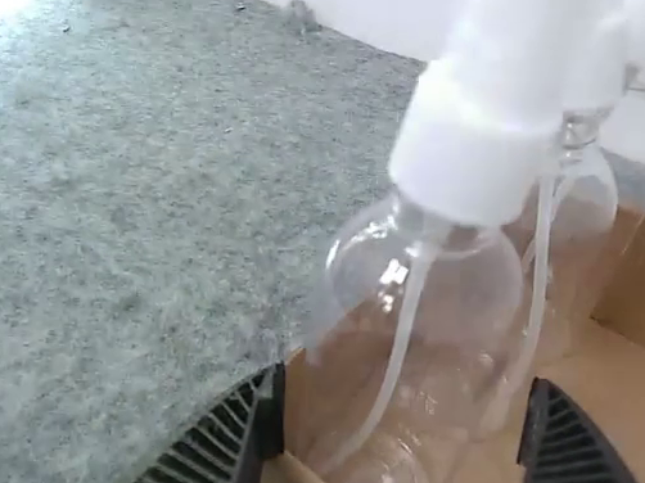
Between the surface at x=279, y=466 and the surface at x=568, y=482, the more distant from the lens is the surface at x=279, y=466.
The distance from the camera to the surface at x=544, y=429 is 10.1 cm.
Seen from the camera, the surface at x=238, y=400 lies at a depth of 11.5 cm.
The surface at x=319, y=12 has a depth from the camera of 50.0 cm.
